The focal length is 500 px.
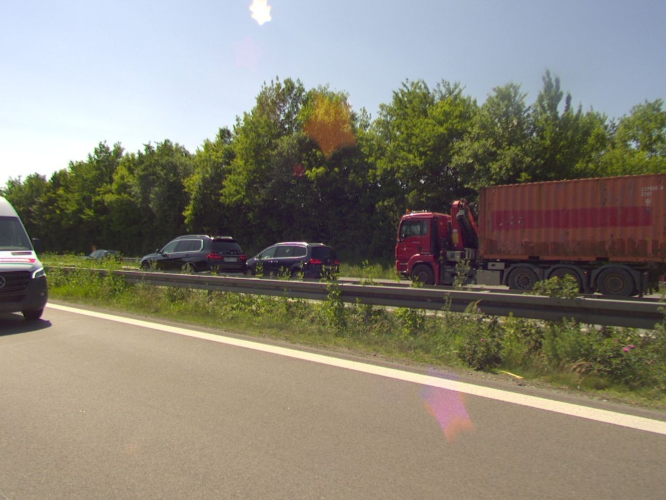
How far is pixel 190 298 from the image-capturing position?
469 inches

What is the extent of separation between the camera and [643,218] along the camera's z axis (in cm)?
1493

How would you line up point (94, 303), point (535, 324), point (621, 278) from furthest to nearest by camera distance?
point (621, 278) → point (94, 303) → point (535, 324)

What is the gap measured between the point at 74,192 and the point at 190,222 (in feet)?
87.5

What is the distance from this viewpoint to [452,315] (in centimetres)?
867

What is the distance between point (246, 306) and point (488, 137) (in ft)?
81.1

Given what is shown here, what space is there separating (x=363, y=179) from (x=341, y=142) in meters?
4.46

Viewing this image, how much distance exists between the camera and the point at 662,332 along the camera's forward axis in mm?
5848

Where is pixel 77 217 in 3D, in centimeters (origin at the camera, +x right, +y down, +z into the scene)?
(-3224, -392, 6215)

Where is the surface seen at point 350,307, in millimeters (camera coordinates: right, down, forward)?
(301, 987, 8907)

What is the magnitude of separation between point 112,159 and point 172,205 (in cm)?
1799

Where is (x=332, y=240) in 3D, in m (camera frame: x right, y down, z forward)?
(-0.07, -0.80, 41.33)

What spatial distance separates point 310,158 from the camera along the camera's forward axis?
40.0 meters

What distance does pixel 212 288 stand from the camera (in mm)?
10908

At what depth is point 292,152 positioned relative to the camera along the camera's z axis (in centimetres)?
4055

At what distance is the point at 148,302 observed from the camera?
1202 centimetres

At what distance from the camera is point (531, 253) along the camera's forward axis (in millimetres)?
17007

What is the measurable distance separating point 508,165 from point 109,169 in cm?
5338

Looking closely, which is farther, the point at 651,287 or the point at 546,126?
the point at 546,126

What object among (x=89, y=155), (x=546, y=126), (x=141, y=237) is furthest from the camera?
(x=89, y=155)

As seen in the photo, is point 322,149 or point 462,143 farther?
point 322,149

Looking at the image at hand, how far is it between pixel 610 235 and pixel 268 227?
31375mm

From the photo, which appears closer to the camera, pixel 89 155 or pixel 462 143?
pixel 462 143
